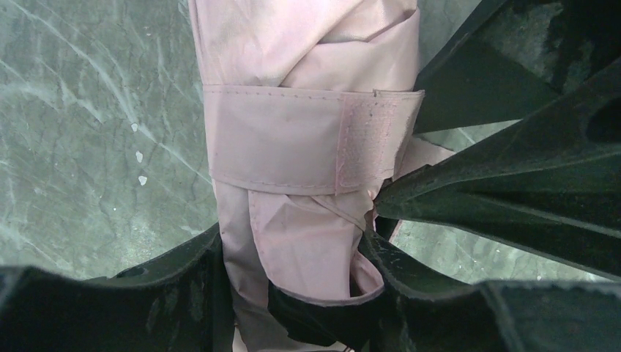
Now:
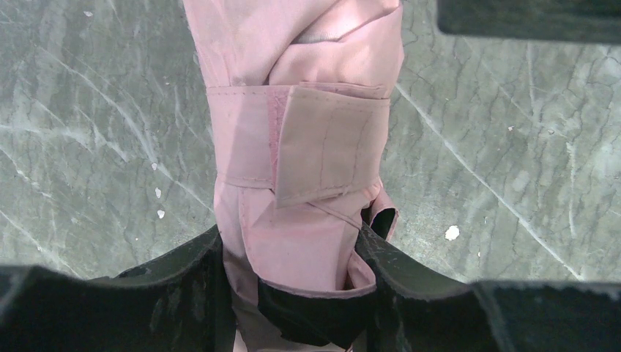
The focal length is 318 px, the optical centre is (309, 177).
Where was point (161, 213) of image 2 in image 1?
[143, 179]
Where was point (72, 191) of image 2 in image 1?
[34, 156]
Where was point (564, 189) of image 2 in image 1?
hidden
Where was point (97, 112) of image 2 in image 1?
[64, 65]
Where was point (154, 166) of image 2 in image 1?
[135, 127]
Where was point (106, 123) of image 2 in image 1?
[76, 78]
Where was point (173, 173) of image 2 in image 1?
[156, 134]
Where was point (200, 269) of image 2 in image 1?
on the gripper
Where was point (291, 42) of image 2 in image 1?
moved
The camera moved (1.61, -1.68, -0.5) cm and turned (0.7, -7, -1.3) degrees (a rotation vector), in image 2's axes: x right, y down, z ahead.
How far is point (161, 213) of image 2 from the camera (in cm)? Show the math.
Match in image 1: (143, 179)
Lens distortion: small
With the camera's turn undone = (143, 179) rotated by (-0.7, 7, 1.3) degrees = (190, 180)
Parallax in y = 180 - 213 = -33 px
Pixels from centre = 180 - 177 = 3 px
Depth = (focal length * move down - pixels from centre * move ahead) / parallax = (318 * (-1.68) - 3 * (-0.5)) / (-33) = (-534.24 - (-1.5)) / (-33) = -532.74 / (-33) = 16.1 cm
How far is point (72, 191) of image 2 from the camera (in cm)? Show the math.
Match in image 1: (34, 156)
Lens distortion: small
With the camera's turn undone = (34, 156) rotated by (-0.7, 7, 1.3) degrees = (96, 156)
Parallax in y = 156 - 191 = -35 px
Pixels from centre = 156 - 177 = -21 px
Depth = (focal length * move down - pixels from centre * move ahead) / parallax = (318 * (-1.68) - (-21) * (-0.5)) / (-35) = (-534.24 - 10.5) / (-35) = -544.74 / (-35) = 15.6 cm
